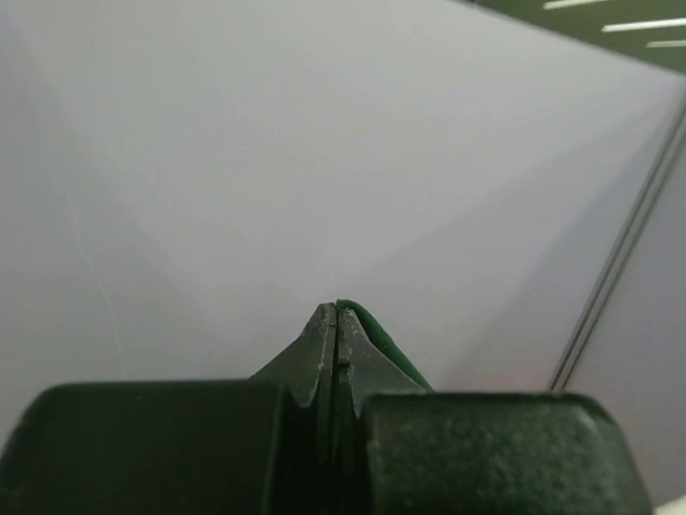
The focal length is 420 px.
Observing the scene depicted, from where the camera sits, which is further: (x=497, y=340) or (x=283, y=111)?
(x=497, y=340)

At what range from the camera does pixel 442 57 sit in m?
0.616

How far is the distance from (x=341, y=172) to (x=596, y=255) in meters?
0.618

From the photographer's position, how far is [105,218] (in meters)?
0.572

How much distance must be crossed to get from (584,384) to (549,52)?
0.744 metres

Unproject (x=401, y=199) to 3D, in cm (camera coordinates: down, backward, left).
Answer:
(-10.4, -69.6, -9.4)

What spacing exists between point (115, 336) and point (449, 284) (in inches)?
23.17

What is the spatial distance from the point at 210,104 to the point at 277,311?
343mm

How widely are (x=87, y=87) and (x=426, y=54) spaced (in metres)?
0.454

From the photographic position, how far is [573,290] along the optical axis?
922mm

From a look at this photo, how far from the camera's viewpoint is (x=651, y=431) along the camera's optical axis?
841 millimetres

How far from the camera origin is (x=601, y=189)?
0.819 metres

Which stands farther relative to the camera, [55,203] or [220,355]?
[220,355]

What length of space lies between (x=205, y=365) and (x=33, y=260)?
0.990 ft

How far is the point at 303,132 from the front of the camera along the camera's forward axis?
1.981 ft

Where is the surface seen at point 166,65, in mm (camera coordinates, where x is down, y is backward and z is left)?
(-245, -519, 223)

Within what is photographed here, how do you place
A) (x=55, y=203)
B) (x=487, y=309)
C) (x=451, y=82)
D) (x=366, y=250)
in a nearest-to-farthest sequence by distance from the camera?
(x=55, y=203) < (x=451, y=82) < (x=366, y=250) < (x=487, y=309)

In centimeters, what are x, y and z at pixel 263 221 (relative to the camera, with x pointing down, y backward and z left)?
(-6.1, -64.1, 12.5)

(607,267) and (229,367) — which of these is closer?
(229,367)

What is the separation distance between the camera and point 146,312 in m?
0.648

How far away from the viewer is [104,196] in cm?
56.0

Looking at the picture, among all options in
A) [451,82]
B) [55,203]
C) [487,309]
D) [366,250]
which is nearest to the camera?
[55,203]

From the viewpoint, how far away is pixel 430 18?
0.589m
